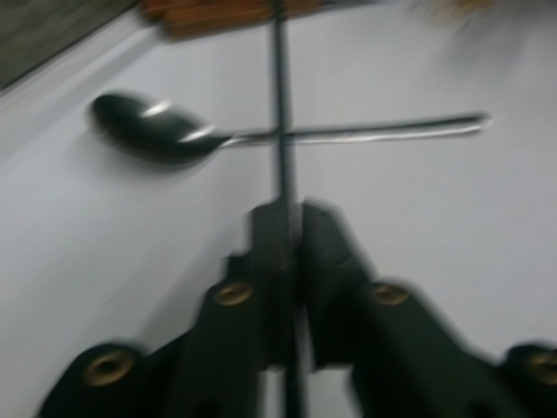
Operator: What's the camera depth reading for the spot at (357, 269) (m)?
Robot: 0.079 meters
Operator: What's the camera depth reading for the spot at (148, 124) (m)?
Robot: 0.145 meters
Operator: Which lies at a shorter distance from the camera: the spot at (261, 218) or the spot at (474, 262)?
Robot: the spot at (261, 218)
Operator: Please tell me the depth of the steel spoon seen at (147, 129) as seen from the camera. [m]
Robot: 0.144 meters
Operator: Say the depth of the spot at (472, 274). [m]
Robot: 0.152 meters
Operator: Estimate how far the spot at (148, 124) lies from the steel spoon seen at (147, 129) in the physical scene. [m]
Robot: 0.003 meters
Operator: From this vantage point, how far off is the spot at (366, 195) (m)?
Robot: 0.164 meters
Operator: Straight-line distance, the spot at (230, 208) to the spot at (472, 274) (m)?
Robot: 0.098 meters
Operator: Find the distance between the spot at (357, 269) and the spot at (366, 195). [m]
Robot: 0.089 meters
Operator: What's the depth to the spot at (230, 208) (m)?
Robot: 0.149 meters
